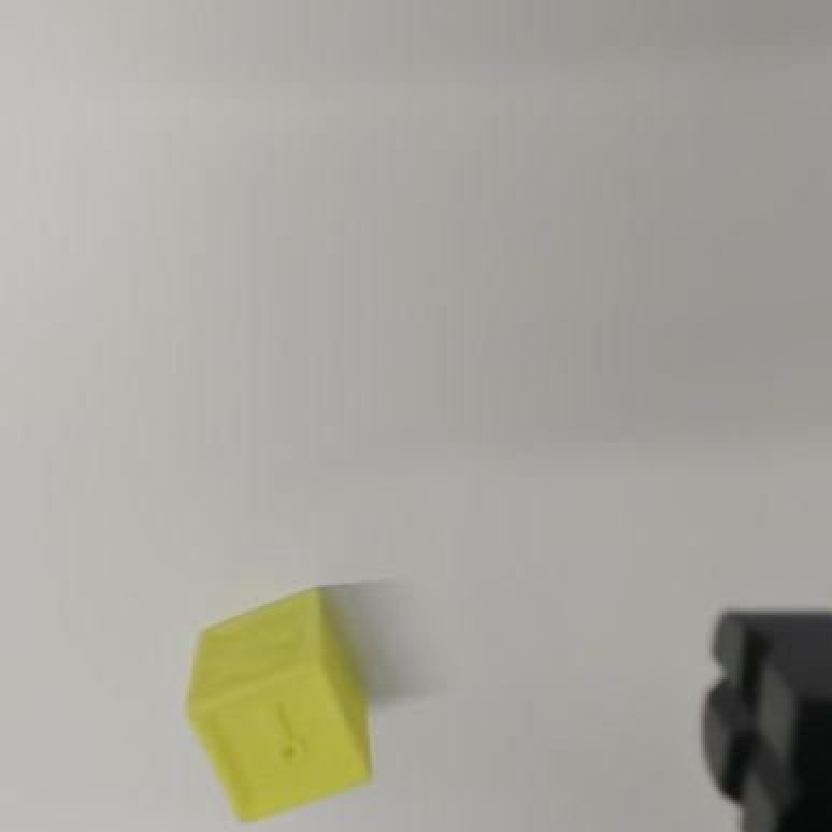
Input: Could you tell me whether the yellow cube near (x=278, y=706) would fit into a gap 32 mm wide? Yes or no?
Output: no
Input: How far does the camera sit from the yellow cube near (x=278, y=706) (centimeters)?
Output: About 40.3 cm from the camera.
